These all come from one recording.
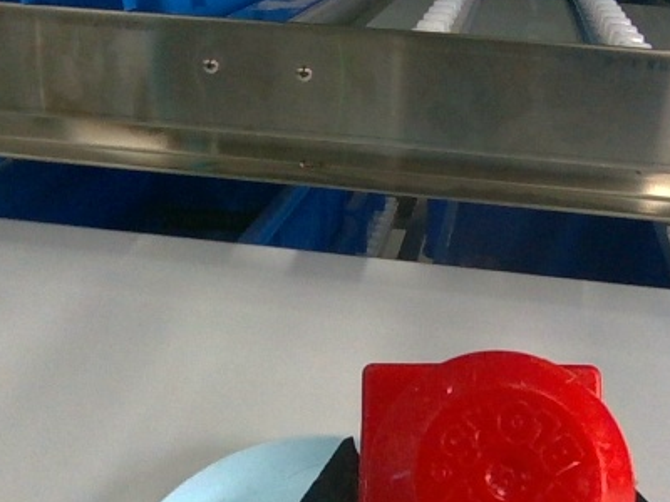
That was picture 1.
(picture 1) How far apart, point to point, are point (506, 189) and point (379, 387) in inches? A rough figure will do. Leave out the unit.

14

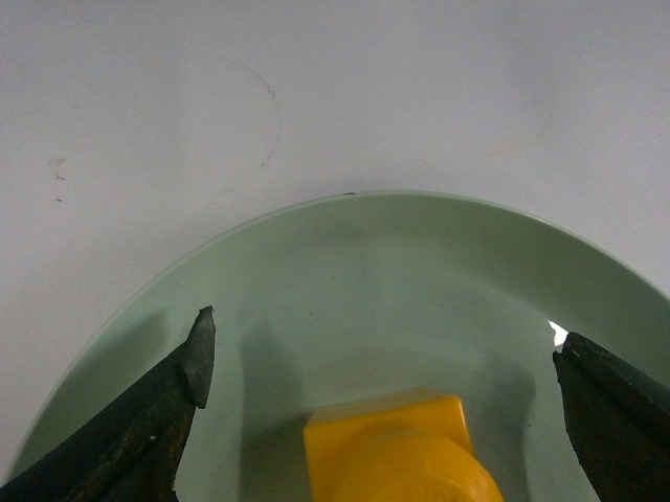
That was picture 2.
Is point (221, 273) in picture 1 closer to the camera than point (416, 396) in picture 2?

no

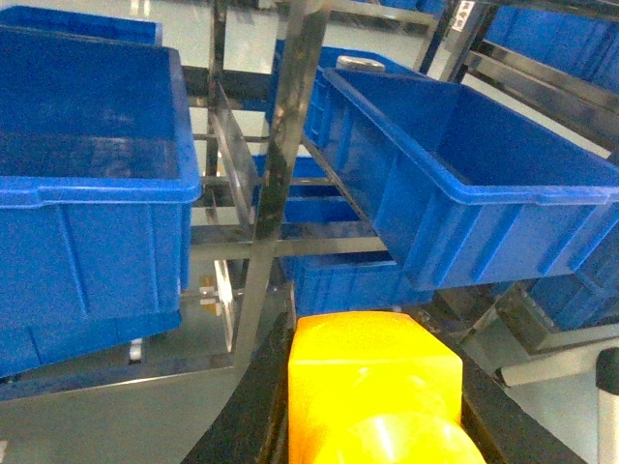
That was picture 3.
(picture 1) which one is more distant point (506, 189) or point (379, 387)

point (506, 189)

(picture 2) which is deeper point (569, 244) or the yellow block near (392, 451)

point (569, 244)

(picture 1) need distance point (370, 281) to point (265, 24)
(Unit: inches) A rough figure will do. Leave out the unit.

7

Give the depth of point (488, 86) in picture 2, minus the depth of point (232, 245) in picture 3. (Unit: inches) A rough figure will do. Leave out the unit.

-17

